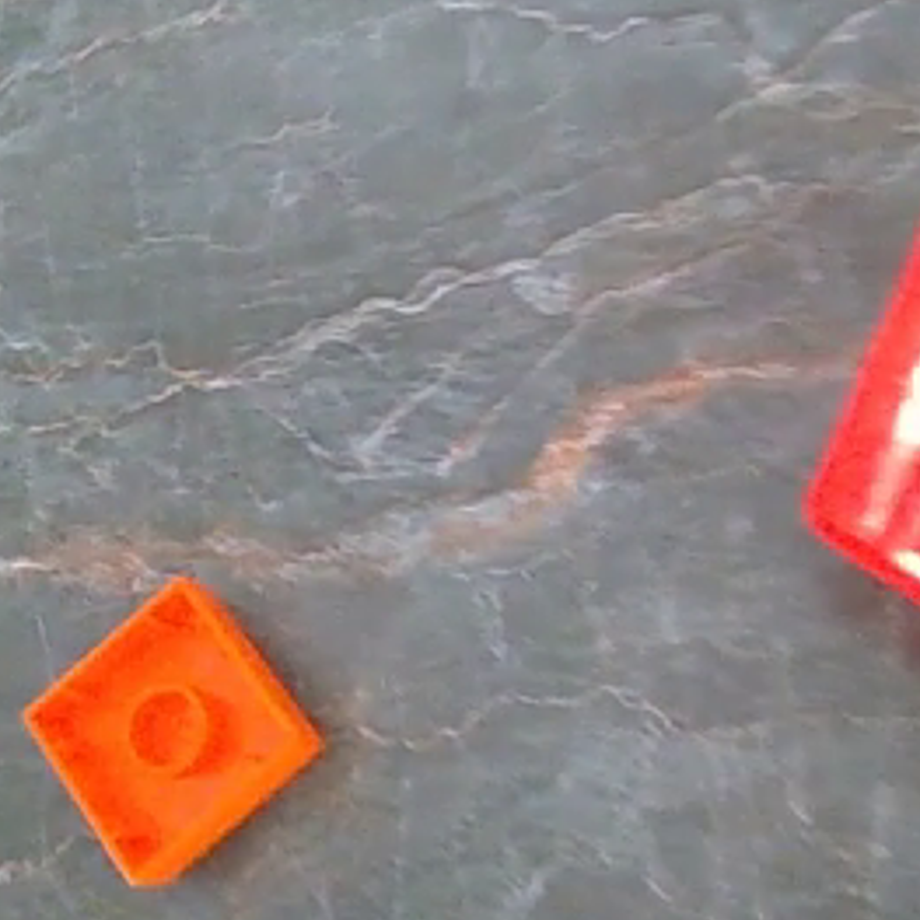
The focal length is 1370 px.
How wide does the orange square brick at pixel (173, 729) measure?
0.034 m.
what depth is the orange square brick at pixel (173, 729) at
0.198 m.
